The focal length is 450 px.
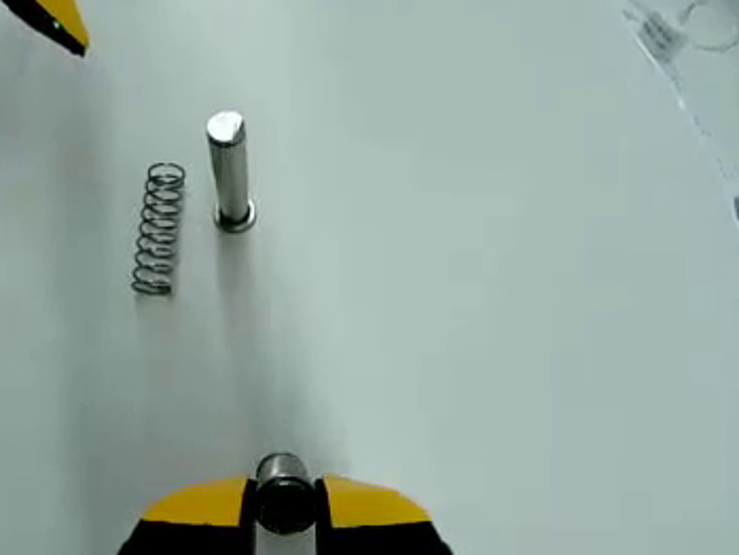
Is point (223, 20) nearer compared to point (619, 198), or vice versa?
point (223, 20)

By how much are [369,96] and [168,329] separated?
0.142 metres

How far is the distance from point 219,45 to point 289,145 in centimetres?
7.5

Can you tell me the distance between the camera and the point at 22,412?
0.125 metres

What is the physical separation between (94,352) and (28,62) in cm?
17.5

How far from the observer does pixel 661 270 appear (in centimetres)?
21.8

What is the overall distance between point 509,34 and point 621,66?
0.358 feet

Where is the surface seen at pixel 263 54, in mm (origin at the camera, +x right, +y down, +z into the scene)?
(-50, -114, 202)

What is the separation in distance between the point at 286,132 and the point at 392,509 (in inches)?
6.24

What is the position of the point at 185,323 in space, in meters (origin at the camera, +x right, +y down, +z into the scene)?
(-0.067, 0.017, 0.152)

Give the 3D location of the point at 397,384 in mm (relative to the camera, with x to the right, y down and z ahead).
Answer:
(11, 40, 163)

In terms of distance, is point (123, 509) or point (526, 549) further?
point (526, 549)

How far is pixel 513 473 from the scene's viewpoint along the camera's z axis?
6.39 inches

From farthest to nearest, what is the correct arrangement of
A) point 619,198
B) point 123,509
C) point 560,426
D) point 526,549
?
point 619,198
point 560,426
point 526,549
point 123,509

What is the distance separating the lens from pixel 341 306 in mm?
168

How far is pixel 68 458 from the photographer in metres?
0.125

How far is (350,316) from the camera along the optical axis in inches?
6.61

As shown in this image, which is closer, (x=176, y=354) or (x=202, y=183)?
(x=176, y=354)

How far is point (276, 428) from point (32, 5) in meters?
0.174

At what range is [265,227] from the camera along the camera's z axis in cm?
17.1

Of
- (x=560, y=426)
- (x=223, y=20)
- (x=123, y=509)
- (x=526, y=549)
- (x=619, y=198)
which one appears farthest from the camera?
(x=619, y=198)

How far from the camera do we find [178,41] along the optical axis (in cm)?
19.5

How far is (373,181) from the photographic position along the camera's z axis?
18.9 centimetres
